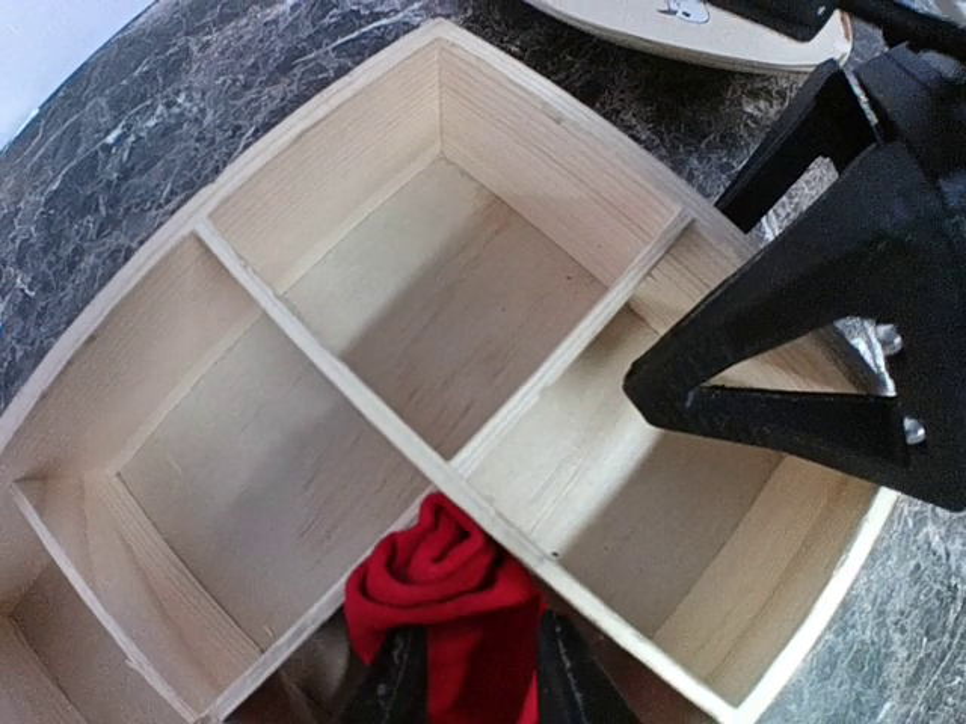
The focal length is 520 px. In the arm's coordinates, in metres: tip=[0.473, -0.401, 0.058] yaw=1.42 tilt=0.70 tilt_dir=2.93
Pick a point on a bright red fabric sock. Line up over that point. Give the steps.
Bright red fabric sock: at (438, 573)
Where the gripper would land: (481, 634)
Gap right in the picture ≈ -0.008 m
Gap up in the picture ≈ 0.014 m
Picture right, in the arm's axes = (cos(yaw), sin(yaw)) = (cos(1.42), sin(1.42)) = (0.150, 0.989)
Picture up, in the arm's axes = (-sin(yaw), cos(yaw)) = (-0.989, 0.150)
Move = gap right × picture right + gap up × picture up = -0.008 × (0.150, 0.989) + 0.014 × (-0.989, 0.150) = (-0.015, -0.006) m
New position = tip + move = (0.473, -0.401) + (-0.015, -0.006) = (0.458, -0.407) m
Length of the move = √((-0.015)² + (-0.006)²) = 0.016 m
Lined up to begin with (within 0.02 m)? 0.016 < 0.02, so yes
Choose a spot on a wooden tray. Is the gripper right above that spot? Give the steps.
Wooden tray: at (692, 30)
Where the gripper would land: (481, 634)
Gap right in the picture ≈ 0.095 m
Gap up in the picture ≈ 0.205 m
Picture right, in the arm's axes = (cos(yaw), sin(yaw)) = (cos(1.42), sin(1.42)) = (0.150, 0.989)
Picture up, in the arm's axes = (-sin(yaw), cos(yaw)) = (-0.989, 0.150)
Move = gap right × picture right + gap up × picture up = 0.095 × (0.150, 0.989) + 0.205 × (-0.989, 0.150) = (-0.188, 0.125) m
New position = tip + move = (0.473, -0.401) + (-0.188, 0.125) = (0.285, -0.276) m
Length of the move = √((-0.188)² + 0.125²) = 0.226 m
Lined up (within 0.02 m)? 0.226 ≥ 0.02, so no
